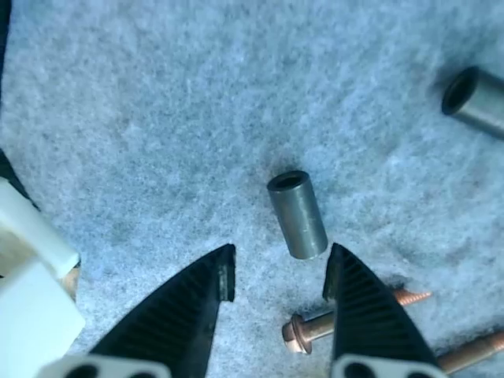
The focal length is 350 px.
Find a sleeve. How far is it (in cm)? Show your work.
Position in the image: (298, 214)
Opposite edges: (285, 173), (311, 258)
Span in the image = √((311 − 285)² + (258 − 173)²) = 89 px
True span ≈ 3.8 cm
Depth = focal length × true span / span in the image = 350 × 3.8 / 89 = 14.9 cm
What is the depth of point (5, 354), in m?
0.139
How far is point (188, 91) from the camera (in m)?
0.138
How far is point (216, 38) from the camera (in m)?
0.129
